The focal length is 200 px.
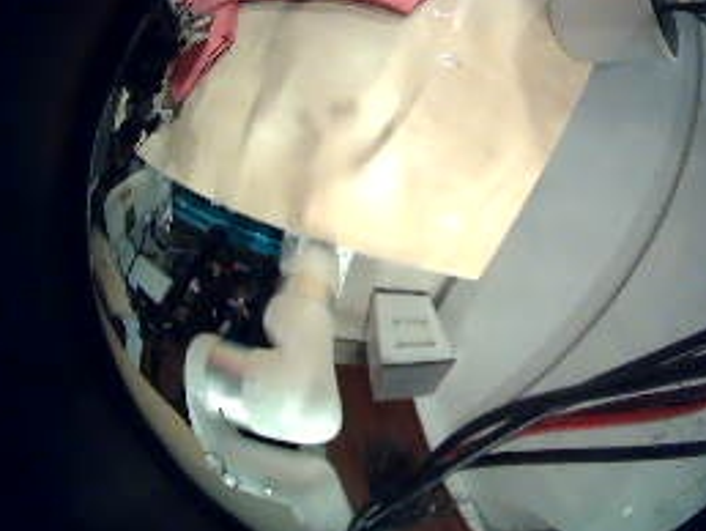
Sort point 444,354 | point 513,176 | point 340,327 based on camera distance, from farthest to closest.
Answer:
point 340,327 → point 444,354 → point 513,176

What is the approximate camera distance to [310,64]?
0.717ft

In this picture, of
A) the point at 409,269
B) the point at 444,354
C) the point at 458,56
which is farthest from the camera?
the point at 409,269

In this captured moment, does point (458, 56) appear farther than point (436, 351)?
No

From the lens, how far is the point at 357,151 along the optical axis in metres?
0.285

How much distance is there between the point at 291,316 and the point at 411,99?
320mm

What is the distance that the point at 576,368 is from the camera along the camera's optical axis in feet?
1.324

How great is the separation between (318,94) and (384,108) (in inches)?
3.84

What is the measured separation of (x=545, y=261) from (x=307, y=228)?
2.716 feet

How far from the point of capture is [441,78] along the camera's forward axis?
19.9 centimetres

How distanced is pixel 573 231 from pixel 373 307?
1156 millimetres

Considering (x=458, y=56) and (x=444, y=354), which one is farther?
(x=444, y=354)

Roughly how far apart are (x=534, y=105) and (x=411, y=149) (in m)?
0.247

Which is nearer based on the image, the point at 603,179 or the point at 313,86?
the point at 313,86

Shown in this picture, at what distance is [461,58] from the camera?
0.173 meters

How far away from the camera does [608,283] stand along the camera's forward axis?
12.09 inches

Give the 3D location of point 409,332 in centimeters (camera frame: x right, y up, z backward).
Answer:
(28.5, -38.2, -114.2)

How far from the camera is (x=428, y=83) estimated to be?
0.208 meters

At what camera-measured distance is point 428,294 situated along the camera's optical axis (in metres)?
1.402

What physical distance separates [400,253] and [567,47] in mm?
524

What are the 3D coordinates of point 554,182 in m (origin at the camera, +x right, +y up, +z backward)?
(0.793, 0.321, -0.505)

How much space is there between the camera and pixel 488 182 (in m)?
0.282

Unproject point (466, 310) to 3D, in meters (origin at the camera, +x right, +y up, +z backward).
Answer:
(0.604, -0.284, -1.051)
